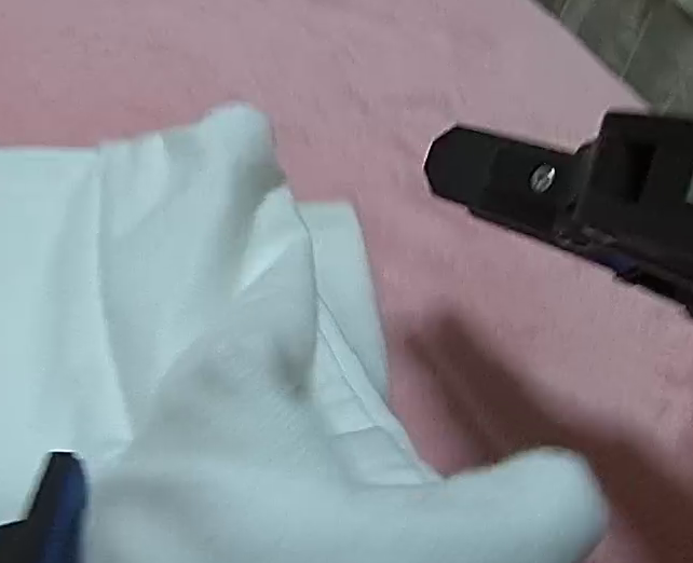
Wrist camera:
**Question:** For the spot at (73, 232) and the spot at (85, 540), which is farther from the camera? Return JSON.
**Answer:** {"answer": "spot at (73, 232)"}

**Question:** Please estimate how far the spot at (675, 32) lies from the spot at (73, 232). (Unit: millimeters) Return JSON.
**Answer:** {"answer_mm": 910}

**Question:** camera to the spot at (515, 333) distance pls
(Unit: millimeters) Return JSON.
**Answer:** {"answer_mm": 222}

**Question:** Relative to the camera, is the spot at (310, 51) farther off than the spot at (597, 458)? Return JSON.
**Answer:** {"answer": true}

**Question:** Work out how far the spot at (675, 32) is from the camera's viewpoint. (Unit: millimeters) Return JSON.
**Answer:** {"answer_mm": 812}

